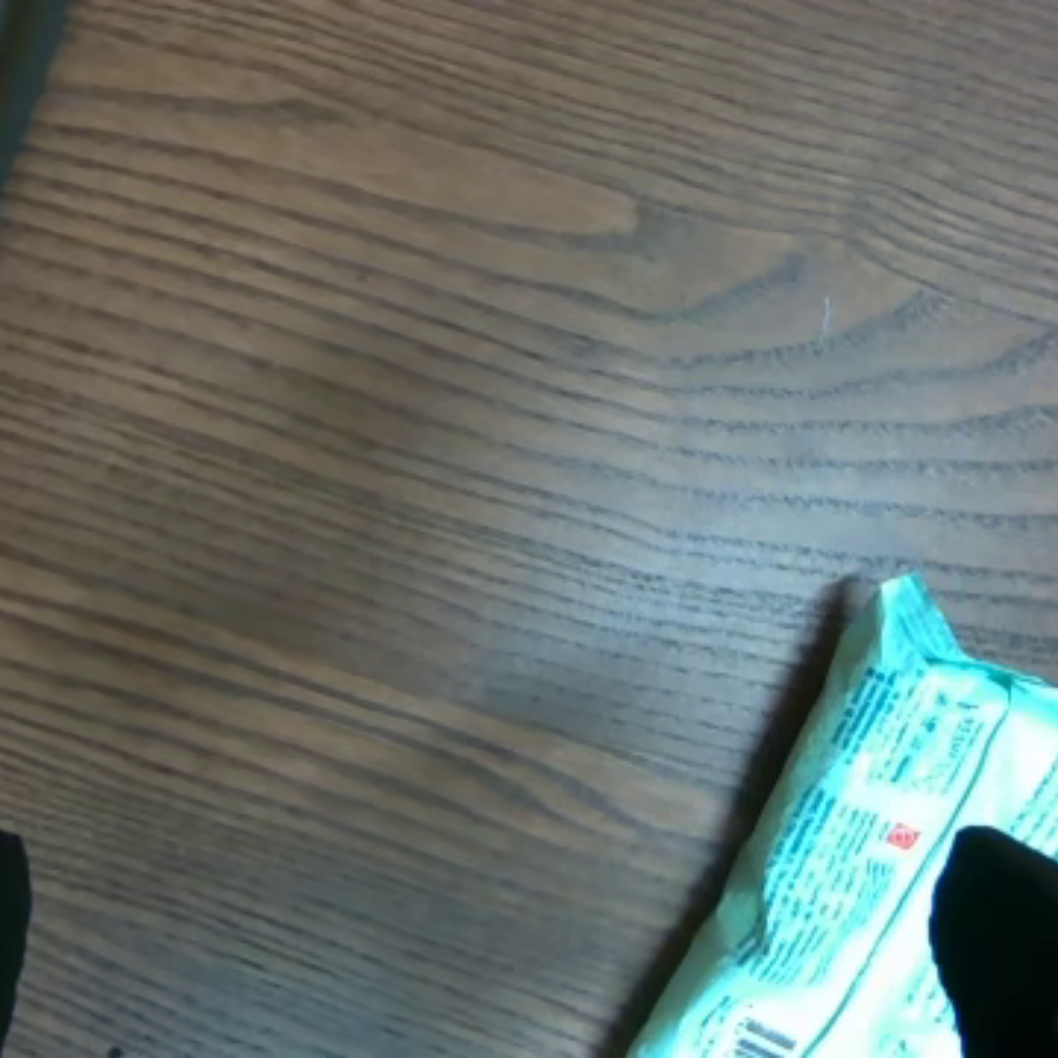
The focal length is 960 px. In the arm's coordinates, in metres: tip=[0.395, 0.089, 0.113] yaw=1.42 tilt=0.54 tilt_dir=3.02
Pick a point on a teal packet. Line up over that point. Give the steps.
Teal packet: pixel (947, 747)
Where the gripper would land: (473, 726)
Gap right in the image: about 0.091 m
Gap up in the image: about 0.000 m
Image right, in the arm's axes = (cos(yaw), sin(yaw)) = (cos(1.42), sin(1.42)) = (0.150, 0.989)
Image up, in the arm's axes = (-sin(yaw), cos(yaw)) = (-0.989, 0.150)
Move = gap right * image right + gap up * image up = 0.091 * (0.150, 0.989) + 0.000 * (-0.989, 0.150) = (0.014, 0.090) m
Goal = tip + move = (0.395, 0.089) + (0.014, 0.090) = (0.409, 0.179) m
Distance to move = sqrt(0.014^2 + 0.090^2) = 0.091 m
Already lined up (within 0.02 m)? 0.091 >= 0.02, so no
